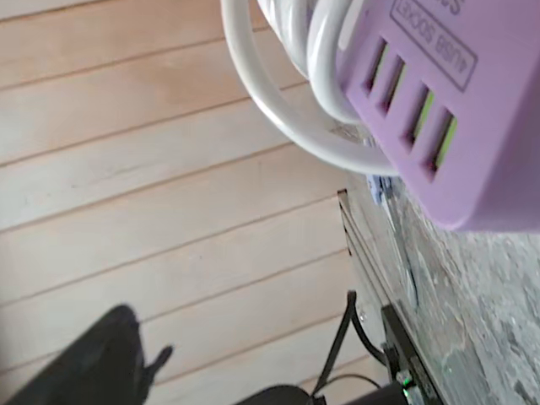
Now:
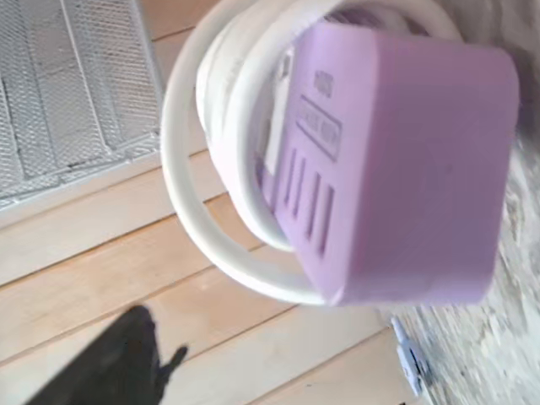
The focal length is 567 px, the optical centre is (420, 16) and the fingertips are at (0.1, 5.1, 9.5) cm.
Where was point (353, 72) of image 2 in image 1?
[507, 10]
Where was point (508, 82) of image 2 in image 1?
out of view
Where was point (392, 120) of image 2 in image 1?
out of view
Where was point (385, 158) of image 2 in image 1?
[536, 113]
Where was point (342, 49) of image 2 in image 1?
out of view
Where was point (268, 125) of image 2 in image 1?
[350, 1]
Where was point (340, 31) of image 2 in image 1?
out of view
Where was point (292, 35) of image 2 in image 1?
out of view
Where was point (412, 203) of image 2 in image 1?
out of view
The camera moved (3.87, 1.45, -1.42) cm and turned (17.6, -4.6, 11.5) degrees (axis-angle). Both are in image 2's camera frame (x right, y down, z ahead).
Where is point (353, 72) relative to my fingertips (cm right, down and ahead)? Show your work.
Match in image 1: (507, 10)
Lens distortion: small
With the camera's turn undone = (507, 10) rotated by (-17.6, 4.6, -11.5) degrees = (574, 166)
Disparity in x = 574 - 353 = 221 px
Pixels from centre = 574 - 420 = 154 px
Depth = (focal length · move right - pixels from centre · move ahead) / disparity = (567 · 3.87 - 154 · (-1.42)) / 221 = (2194.29 - (-218.68)) / 221 = 2412.97 / 221 = 10.9 cm
Right of the camera = (x - centre x) · depth / focal length = (353 - 420) · 10.9 / 567 = -1.3 cm
Down from the camera = (y - centre y) · depth / focal length = (72 - 16) · 10.9 / 567 = 1.1 cm
From the fingertips = (right, down, depth) - fingertips = (-1.3, 1.1, 10.9) - (0.1, 5.1, 9.5) = (-1.4, -4.0, 1.4) cm
Between the fingers? no
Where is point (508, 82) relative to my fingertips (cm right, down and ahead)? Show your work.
Match in image 1: out of view, so can't triangulate
Estimated depth ≈ 11.1 cm
Right of the camera = (x - centre x) · depth / focal length = (508 - 420) · 11.1 / 567 = 1.7 cm
Down from the camera = (y - centre y) · depth / focal length = (82 - 16) · 11.1 / 567 = 1.3 cm
From the fingertips = (right, down, depth) - fingertips = (1.7, 1.3, 11.1) - (0.1, 5.1, 9.5) = (1.6, -3.8, 1.6) cm
Between the fingers? no
